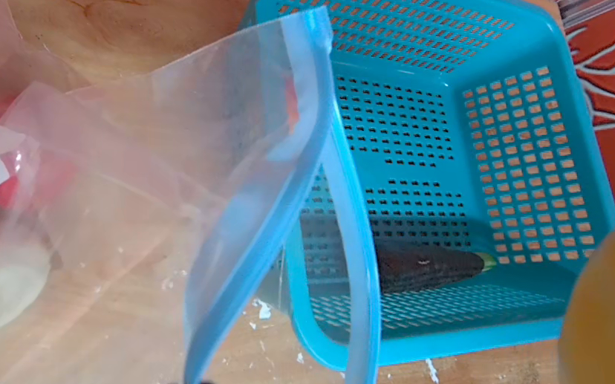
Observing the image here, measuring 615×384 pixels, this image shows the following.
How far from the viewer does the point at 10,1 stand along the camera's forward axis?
296 millimetres

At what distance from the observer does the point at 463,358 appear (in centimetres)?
51.8

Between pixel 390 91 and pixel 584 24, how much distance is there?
0.48 meters

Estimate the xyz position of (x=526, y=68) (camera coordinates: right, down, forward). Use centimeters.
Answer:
(20.5, -11.8, 54.9)

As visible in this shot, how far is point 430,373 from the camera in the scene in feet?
1.60

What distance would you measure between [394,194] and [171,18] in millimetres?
256

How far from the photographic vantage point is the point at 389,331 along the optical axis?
13.11 inches

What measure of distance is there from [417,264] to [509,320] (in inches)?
2.93

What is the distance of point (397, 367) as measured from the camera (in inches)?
18.38

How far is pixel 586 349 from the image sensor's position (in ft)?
0.55

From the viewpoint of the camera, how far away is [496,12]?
1.626ft

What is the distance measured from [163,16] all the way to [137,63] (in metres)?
0.05

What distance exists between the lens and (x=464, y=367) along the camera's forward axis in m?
0.52

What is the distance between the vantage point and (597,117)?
33.47 inches

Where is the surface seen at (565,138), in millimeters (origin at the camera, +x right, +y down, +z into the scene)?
(226, -51, 529)

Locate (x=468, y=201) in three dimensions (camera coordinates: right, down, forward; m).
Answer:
(0.152, 0.004, 0.567)
